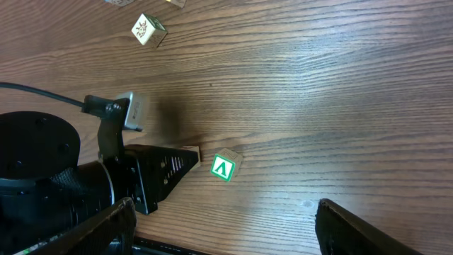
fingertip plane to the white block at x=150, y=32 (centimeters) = 25.9
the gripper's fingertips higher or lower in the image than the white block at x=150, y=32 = lower
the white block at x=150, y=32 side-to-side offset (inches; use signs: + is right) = -4.0
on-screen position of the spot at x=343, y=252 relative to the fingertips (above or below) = below
